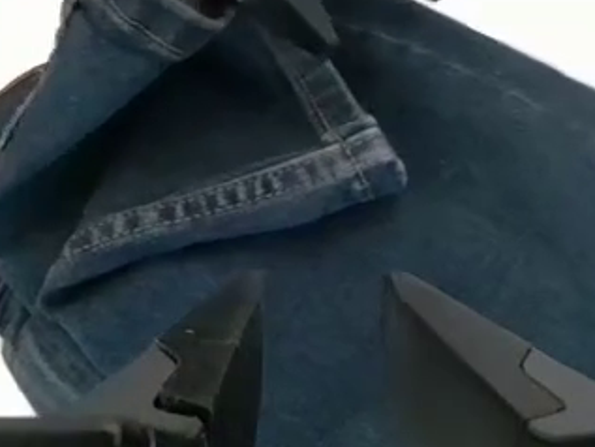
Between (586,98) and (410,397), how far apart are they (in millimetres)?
193

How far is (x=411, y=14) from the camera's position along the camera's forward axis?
0.26 m

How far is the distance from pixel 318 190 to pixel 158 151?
0.06 metres

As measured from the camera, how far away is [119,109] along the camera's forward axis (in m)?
0.21

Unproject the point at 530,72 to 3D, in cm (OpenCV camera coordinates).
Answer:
(9.3, -6.1, 24.6)

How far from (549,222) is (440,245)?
0.04 m

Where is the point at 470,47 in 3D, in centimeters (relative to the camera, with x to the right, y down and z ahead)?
(7.1, -7.3, 25.3)

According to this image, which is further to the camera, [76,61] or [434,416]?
[76,61]

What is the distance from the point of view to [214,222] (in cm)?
20.7

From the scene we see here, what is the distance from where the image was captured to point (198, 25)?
194 mm

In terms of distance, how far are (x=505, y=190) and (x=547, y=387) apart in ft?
0.55

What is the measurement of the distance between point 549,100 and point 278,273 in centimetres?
12.5

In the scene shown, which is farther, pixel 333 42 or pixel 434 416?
pixel 333 42

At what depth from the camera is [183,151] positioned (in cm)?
22.3

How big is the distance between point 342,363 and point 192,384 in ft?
0.47

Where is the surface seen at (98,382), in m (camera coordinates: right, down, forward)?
(-0.070, 0.055, 0.212)

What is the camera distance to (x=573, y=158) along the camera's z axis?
22.7 centimetres

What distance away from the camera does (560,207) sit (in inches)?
8.63

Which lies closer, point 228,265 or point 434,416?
point 434,416

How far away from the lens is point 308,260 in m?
0.22

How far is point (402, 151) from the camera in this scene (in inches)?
9.29
